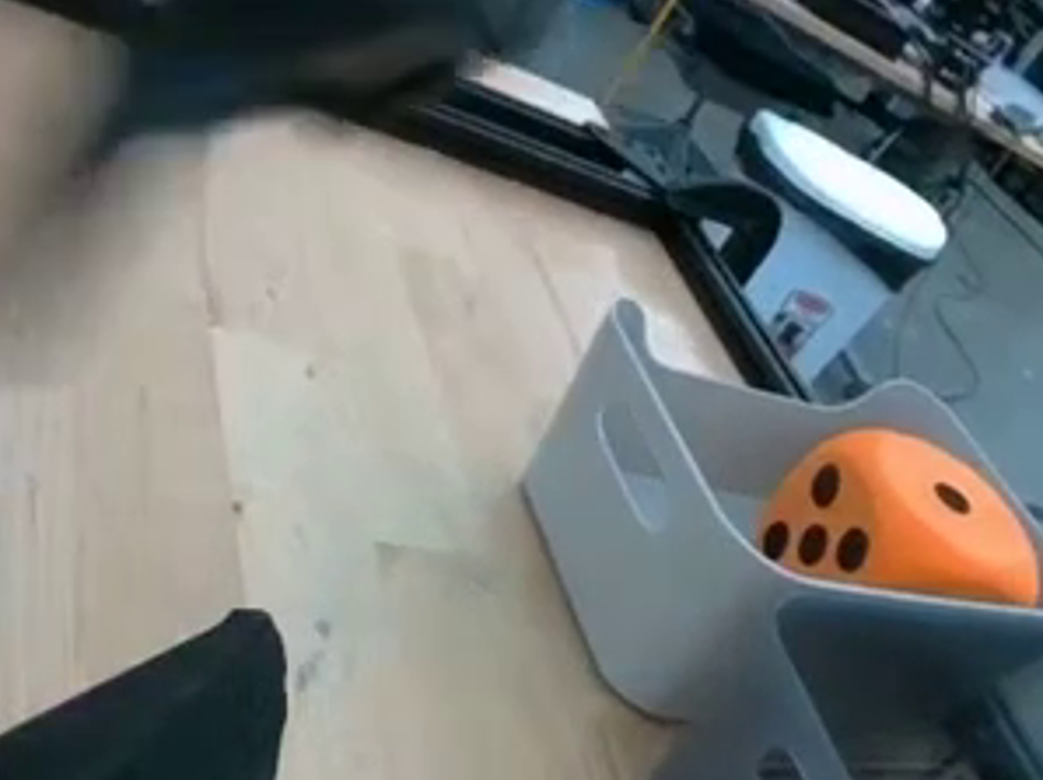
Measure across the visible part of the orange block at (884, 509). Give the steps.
Physical span ≈ 9.4 cm
Edges: (778, 493), (1023, 530)
Span in the image = sqrt((1023 - 778)^2 + (530 - 493)^2) = 248 px
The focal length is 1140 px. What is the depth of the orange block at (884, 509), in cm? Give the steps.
Depth = focal length * physical span / span in the image = 1140 * 9.4 / 248 = 43.2 cm
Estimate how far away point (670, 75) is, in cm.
335.7
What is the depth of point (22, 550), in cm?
30.2
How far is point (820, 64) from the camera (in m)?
2.853
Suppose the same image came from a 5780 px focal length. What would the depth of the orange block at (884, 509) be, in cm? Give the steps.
Depth = focal length * physical span / span in the image = 5780 * 9.4 / 248 = 219.1 cm
